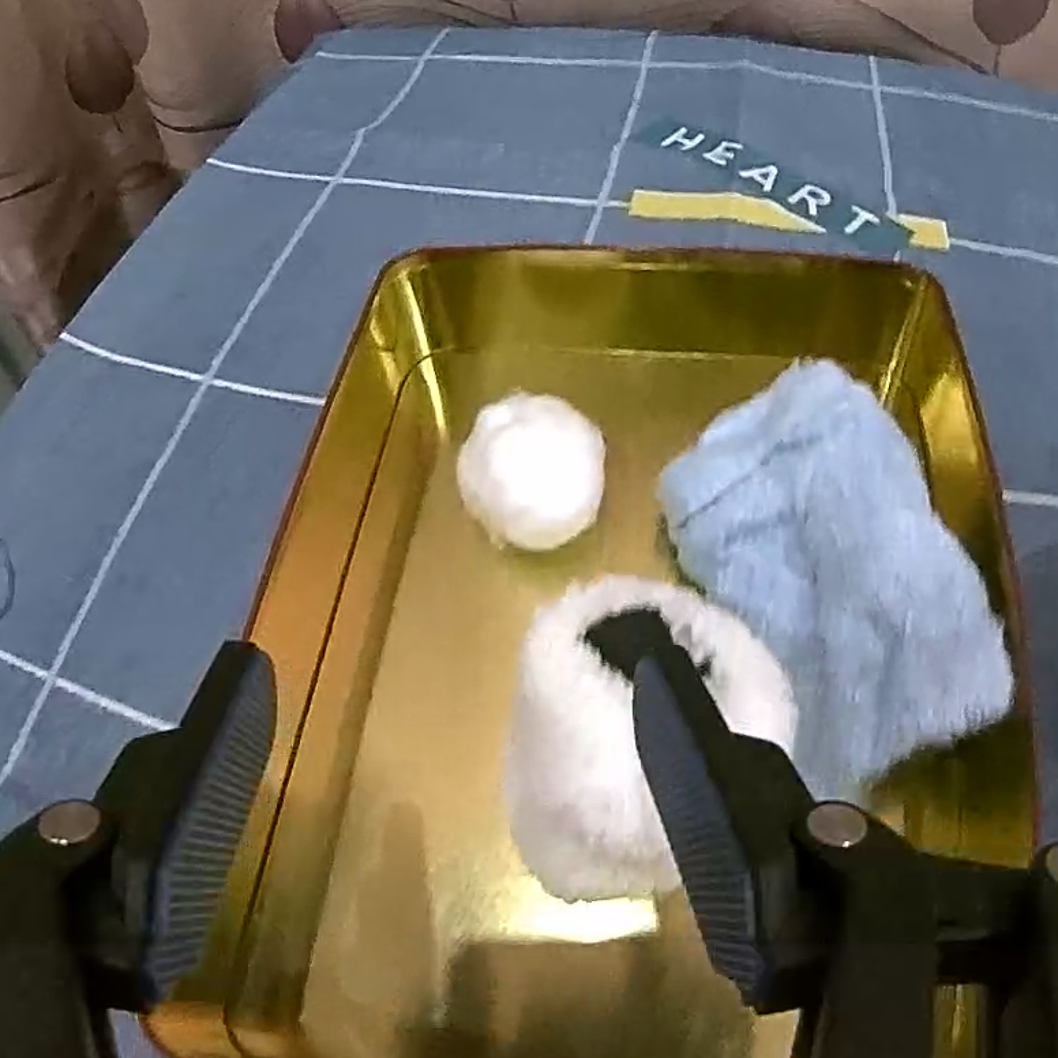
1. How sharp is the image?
Somewhat soft and blurry
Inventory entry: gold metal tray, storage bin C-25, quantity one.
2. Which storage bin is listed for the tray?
Bin C-25
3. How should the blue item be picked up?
Pinch a fold of the soft fabric gently and lift it straight up.
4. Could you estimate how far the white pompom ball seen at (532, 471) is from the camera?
224 mm
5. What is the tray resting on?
It rests on a grey-blue cloth with a white grid pattern.
